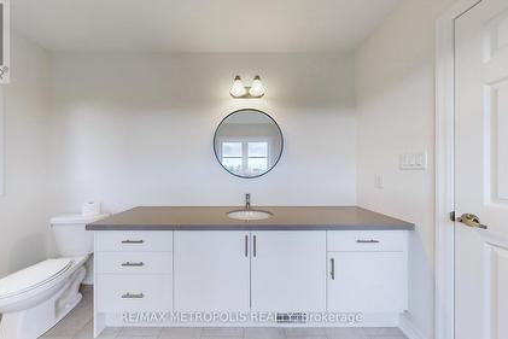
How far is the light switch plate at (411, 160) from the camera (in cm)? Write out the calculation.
Opposite edges: (399, 161), (427, 160)
True size ≈ 17.3 cm
Apparent size = √((427 - 399)² + (161 - 160)²) = 28 px
Focal length ≈ 250 px
Distance from the camera = focal length × true size / apparent size = 250 × 17.3 / 28 = 154.5 cm
